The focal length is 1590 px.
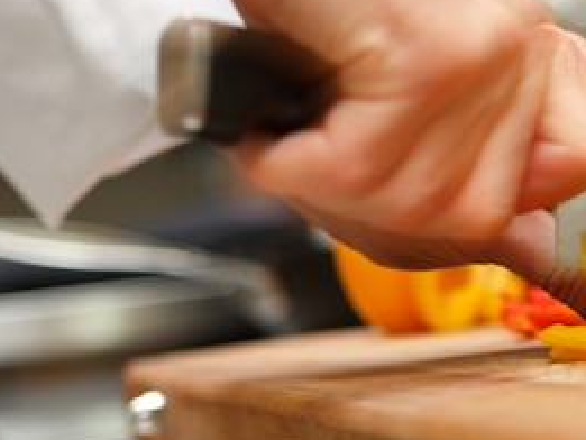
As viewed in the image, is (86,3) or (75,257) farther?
(75,257)

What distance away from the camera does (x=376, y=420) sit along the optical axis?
49 cm

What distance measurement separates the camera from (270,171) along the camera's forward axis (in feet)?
1.70

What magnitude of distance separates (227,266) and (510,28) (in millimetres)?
993

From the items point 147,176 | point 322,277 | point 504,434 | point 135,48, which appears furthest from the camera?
point 147,176

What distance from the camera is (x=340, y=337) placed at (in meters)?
1.00

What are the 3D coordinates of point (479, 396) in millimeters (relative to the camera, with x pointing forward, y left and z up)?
(493, -58, -55)

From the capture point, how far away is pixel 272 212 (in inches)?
61.7

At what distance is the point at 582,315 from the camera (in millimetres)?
635

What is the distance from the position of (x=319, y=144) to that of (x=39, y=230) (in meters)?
1.29

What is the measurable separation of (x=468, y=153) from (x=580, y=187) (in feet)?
0.16

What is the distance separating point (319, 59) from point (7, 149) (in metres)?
0.33

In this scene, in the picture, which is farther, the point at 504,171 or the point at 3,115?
the point at 3,115

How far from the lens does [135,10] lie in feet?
2.53

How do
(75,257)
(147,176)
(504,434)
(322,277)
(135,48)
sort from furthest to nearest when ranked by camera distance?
(147,176)
(75,257)
(322,277)
(135,48)
(504,434)

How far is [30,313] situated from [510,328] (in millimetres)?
852

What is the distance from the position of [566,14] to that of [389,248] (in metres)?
0.95

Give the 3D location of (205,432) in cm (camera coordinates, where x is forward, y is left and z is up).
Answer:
(71, 4, -10)

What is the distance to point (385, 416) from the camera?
48cm

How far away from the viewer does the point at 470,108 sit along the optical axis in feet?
1.69

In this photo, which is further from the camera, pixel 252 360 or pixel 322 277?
pixel 322 277

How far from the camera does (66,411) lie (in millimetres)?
1221

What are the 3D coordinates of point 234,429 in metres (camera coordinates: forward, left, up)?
(0.66, 0.02, -0.09)
